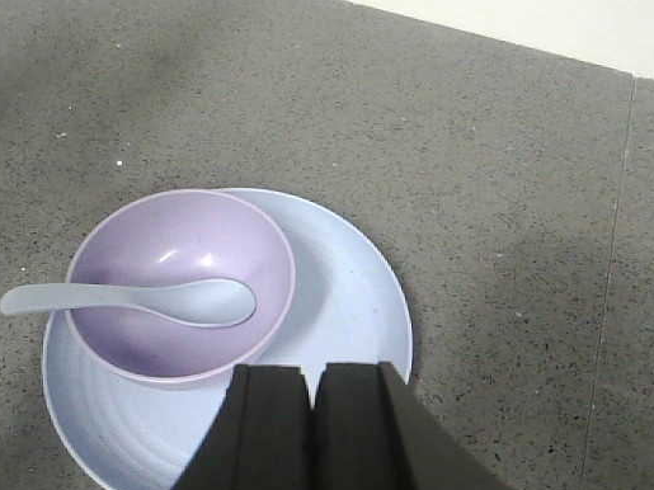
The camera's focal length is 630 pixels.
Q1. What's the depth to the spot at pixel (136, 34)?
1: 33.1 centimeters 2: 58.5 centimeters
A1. 2

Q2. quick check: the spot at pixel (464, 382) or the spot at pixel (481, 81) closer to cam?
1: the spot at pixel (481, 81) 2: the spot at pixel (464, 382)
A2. 2

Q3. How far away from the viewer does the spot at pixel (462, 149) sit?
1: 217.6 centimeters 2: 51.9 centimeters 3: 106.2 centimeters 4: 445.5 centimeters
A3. 2

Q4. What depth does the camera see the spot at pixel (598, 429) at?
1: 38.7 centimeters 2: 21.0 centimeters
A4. 1

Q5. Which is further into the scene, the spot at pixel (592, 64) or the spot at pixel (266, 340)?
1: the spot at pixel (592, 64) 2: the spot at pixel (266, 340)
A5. 1

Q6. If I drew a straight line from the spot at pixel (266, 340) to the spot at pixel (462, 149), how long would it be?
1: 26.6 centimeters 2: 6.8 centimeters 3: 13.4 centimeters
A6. 1

